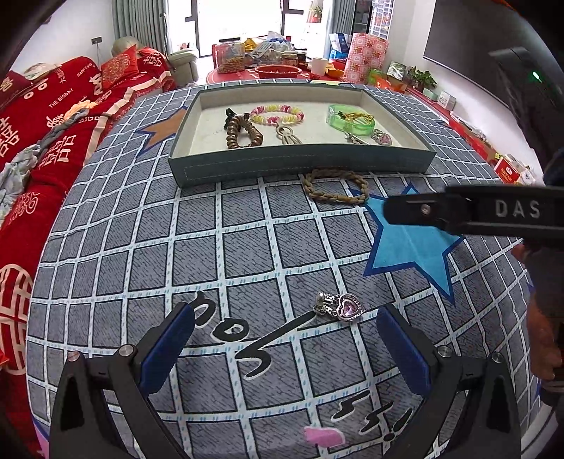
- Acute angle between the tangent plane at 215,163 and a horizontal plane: 88 degrees
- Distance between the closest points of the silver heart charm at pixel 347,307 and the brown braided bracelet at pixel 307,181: 81mm
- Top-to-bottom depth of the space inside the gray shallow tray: 30mm
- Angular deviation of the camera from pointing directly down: 36 degrees
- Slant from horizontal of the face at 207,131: 3 degrees
